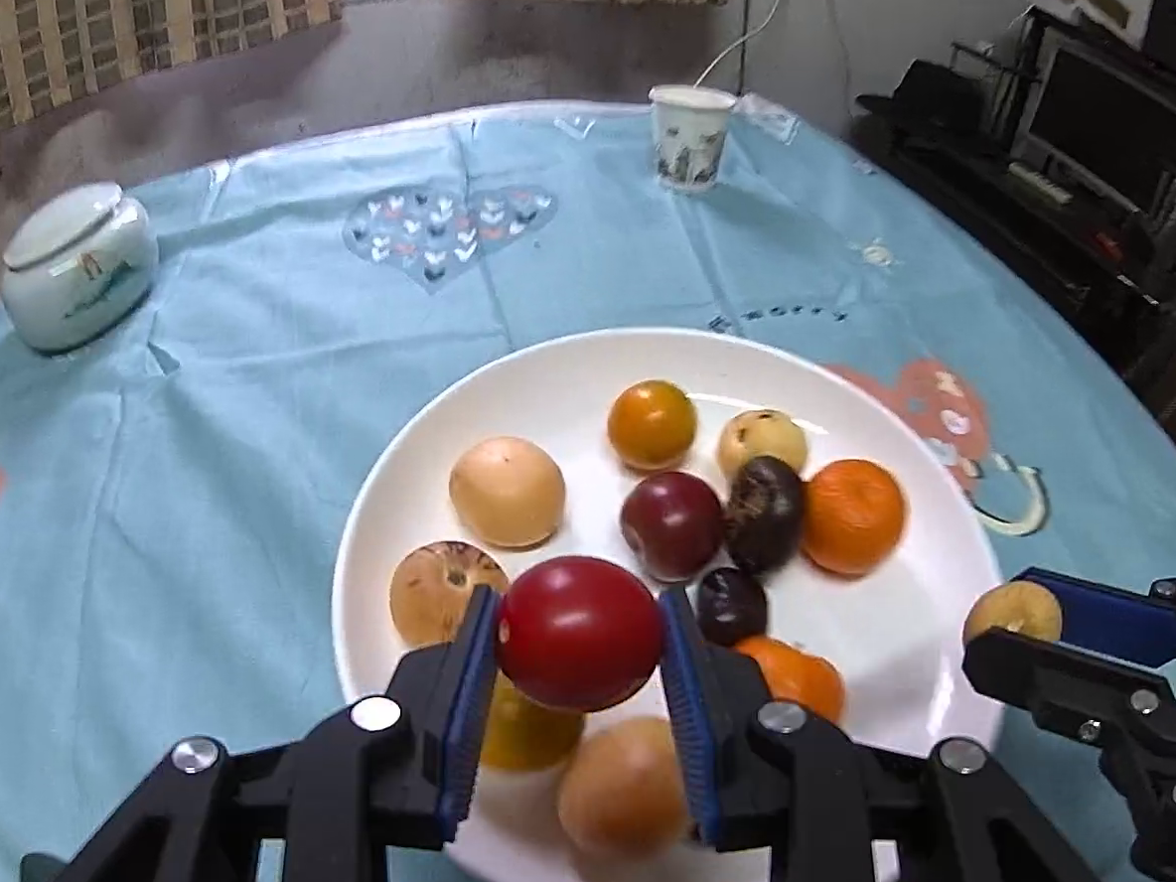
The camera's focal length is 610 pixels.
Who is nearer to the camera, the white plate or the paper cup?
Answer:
the white plate
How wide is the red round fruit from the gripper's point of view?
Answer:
~1.2 in
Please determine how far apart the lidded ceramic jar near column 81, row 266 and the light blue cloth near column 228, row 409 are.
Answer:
~7.0 in
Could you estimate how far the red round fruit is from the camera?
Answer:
~4.1 in
